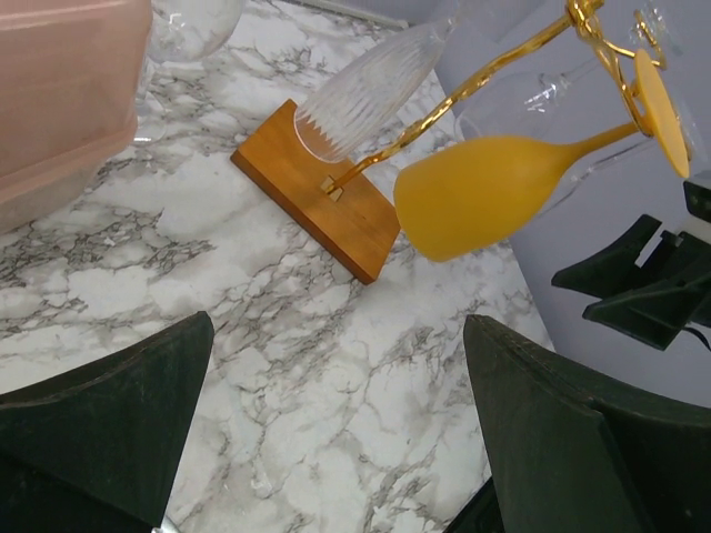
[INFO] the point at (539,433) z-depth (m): 0.090
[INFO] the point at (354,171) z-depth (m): 0.480
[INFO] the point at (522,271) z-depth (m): 0.813
